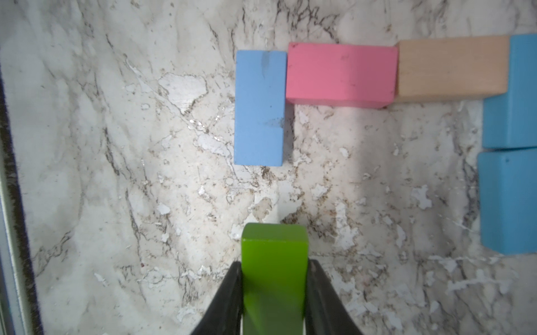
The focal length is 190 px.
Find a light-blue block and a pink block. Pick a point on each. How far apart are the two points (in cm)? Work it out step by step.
Light-blue block: at (259, 106), depth ≈ 10.8 cm
Pink block: at (341, 73), depth ≈ 10.6 cm
Difference across the image ≈ 4.9 cm
Depth difference = 10.8 − 10.6 = 0.2 cm
Straight-line distance = √(difference across the image² + depth difference²) = √(4.9² + 0.2²) = 4.9 cm
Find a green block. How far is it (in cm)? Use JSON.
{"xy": [274, 246], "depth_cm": 8.1}
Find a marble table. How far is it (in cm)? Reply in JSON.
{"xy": [116, 173], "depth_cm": 12.7}
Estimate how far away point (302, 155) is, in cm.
12.4
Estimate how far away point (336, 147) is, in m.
0.123
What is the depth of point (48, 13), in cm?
12.0
